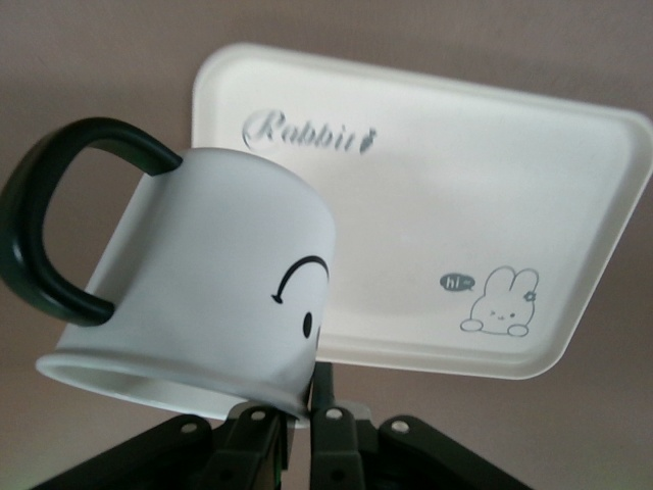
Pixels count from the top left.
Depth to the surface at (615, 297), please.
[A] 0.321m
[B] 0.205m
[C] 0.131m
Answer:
A
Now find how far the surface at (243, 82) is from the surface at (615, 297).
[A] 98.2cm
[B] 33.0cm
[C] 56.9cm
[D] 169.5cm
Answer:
B
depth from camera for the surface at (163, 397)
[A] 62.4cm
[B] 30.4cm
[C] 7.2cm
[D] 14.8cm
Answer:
D
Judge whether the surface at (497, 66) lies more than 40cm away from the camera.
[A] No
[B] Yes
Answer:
A
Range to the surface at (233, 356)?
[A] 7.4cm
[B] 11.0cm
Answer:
B
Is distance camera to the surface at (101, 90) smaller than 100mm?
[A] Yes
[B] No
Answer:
B
